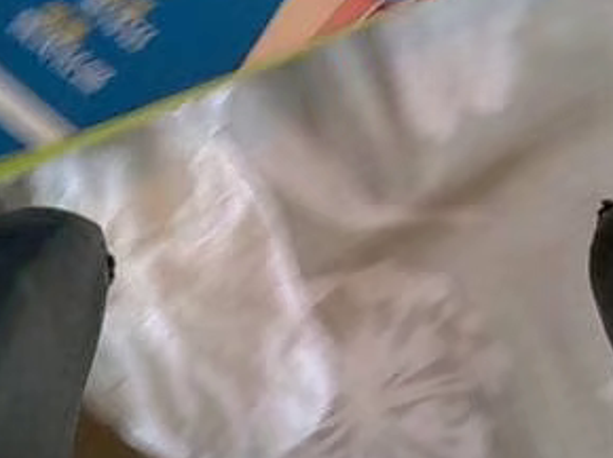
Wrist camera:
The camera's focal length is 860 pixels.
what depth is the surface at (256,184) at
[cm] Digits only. 15.9
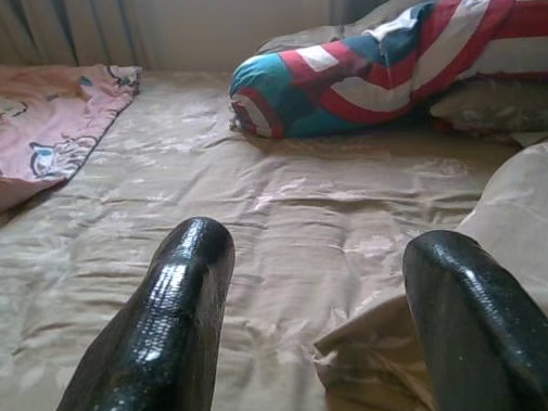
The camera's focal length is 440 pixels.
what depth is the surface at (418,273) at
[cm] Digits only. 9.8
